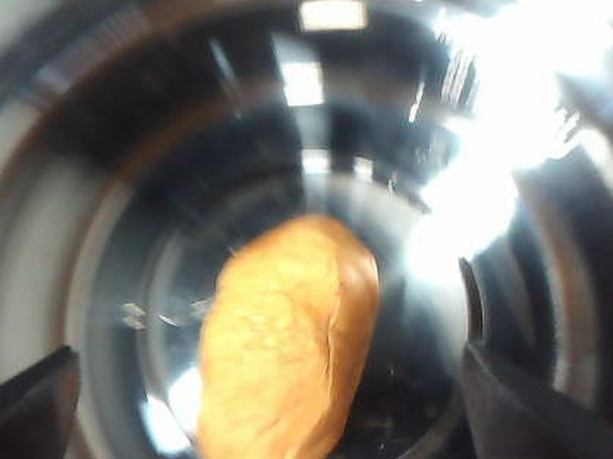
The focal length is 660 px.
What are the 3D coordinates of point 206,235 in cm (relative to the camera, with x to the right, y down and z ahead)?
(-4.2, 0.2, 27.7)

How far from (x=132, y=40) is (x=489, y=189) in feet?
0.437

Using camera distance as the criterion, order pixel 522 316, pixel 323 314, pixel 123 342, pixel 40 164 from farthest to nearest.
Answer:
pixel 123 342 > pixel 522 316 > pixel 40 164 > pixel 323 314

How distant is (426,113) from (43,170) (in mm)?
133

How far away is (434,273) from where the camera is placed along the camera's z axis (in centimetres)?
26.7

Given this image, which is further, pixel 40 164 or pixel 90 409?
pixel 90 409

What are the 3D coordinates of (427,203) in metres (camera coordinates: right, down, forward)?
(0.047, -0.010, 0.263)

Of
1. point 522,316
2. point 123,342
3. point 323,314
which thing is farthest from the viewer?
point 123,342

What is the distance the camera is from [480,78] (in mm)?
206

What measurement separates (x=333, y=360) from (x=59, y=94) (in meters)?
0.122

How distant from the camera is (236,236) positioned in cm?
28.0

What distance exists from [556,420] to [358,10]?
5.83 inches

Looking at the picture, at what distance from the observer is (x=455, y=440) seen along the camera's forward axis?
233 mm

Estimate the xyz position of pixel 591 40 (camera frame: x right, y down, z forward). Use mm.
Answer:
(73, -49, 175)

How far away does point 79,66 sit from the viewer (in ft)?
0.694

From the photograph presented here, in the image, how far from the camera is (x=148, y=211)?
0.263 meters

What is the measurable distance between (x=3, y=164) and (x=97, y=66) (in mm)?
44

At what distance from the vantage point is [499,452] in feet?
0.370

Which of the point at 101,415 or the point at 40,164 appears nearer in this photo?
the point at 40,164

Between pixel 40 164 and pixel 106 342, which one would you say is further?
pixel 106 342

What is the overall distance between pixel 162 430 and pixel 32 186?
10.2 cm

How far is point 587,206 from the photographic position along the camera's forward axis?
0.651 feet

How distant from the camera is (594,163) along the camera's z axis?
190 mm
